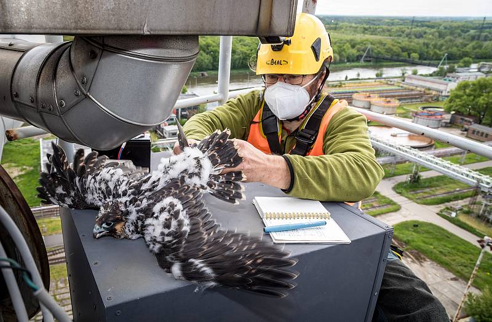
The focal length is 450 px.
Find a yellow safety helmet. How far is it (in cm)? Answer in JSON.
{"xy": [297, 50], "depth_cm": 130.1}
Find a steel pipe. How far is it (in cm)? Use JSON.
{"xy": [224, 67], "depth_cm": 193.1}
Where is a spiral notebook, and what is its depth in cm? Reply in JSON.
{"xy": [299, 215], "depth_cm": 100.5}
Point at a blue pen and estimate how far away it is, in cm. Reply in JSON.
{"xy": [293, 226], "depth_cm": 95.7}
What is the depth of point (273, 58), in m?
1.319
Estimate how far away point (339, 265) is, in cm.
96.1
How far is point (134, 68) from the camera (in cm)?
82.4
